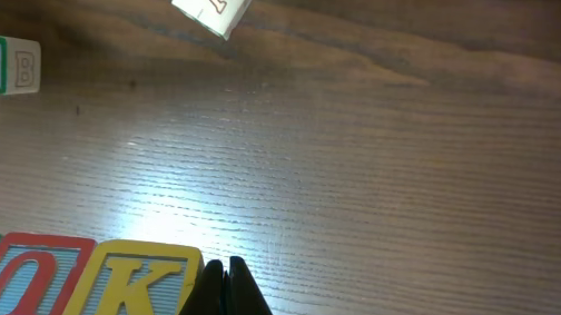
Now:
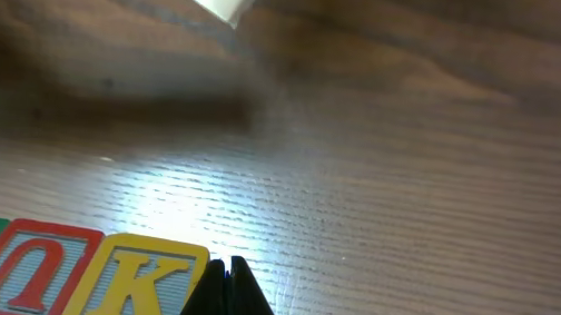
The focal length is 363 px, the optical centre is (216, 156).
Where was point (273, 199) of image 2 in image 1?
[261, 167]
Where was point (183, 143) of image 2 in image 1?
[191, 127]
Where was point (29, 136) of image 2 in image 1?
[70, 129]
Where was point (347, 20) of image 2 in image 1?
[306, 31]
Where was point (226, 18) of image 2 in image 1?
[222, 33]
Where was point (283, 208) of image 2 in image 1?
[269, 173]
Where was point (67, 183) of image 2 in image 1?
[100, 165]
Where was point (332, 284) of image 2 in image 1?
[310, 231]
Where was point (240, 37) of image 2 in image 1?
[231, 46]
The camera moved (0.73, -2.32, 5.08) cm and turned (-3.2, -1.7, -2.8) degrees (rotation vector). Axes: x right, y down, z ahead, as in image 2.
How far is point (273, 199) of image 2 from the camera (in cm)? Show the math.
Match in image 1: (261, 167)
Lens distortion: small
With the camera's turn undone = (261, 167) rotated by (3.2, 1.7, 2.8) degrees = (272, 149)
Shift in y = 149 - 199 = -50 px
Pixels from centre = 149 - 156 = -7 px
Depth = (focal length · move down - pixels from centre · move ahead) / shift = (363 · (-2.32) - (-7) · 5.08) / (-50) = (-842.16 - (-35.56)) / (-50) = -806.6 / (-50) = 16.1 cm
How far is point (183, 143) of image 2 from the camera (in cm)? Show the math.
Match in image 1: (191, 127)
Lens distortion: small
With the camera's turn undone = (191, 127) rotated by (3.2, 1.7, 2.8) degrees = (204, 106)
Shift in y = 106 - 143 = -37 px
Pixels from centre = 106 - 156 = -50 px
Depth = (focal length · move down - pixels from centre · move ahead) / shift = (363 · (-2.32) - (-50) · 5.08) / (-37) = (-842.16 - (-254)) / (-37) = -588.16 / (-37) = 15.9 cm
